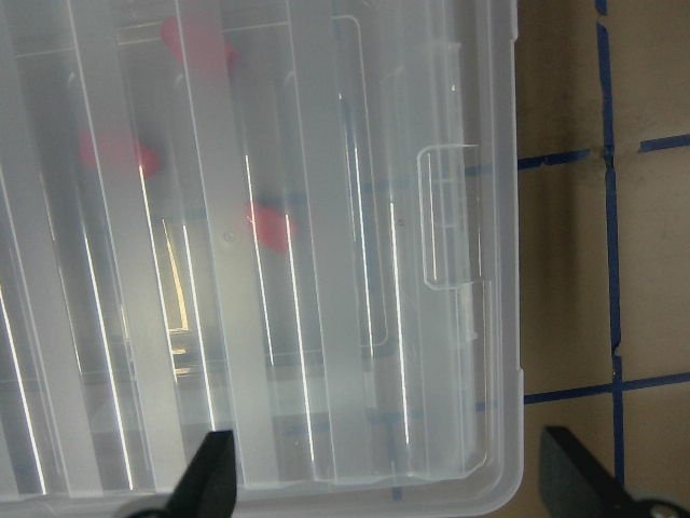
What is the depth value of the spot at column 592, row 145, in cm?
~46.4 centimeters
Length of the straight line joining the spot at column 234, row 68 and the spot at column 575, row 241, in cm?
~35.0 centimeters
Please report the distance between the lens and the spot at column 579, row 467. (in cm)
~12.1 centimeters
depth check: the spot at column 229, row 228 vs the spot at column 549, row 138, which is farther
The spot at column 549, row 138
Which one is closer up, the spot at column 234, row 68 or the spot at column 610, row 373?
The spot at column 234, row 68
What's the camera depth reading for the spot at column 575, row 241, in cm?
~48.2 centimeters
